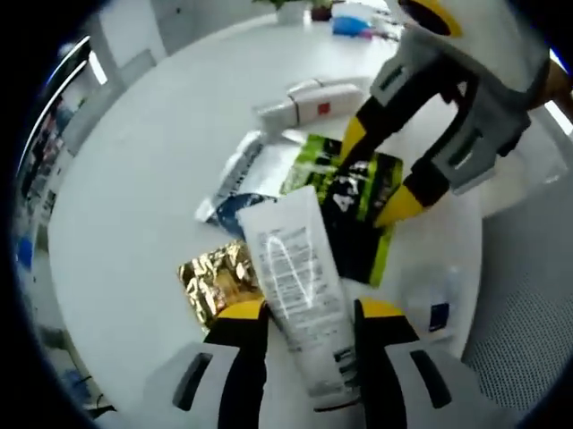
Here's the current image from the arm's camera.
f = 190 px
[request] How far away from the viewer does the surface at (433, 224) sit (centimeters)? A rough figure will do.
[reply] About 14 cm from the camera.
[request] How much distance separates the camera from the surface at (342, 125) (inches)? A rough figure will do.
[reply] Roughly 7 in from the viewpoint.
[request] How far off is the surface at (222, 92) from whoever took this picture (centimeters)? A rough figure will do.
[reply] Roughly 23 cm from the viewpoint.
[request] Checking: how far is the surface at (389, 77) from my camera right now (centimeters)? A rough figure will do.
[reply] Around 9 cm.
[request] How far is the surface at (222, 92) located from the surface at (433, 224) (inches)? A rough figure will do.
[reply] Looks like 13 in.
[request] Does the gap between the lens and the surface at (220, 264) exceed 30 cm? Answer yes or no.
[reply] No
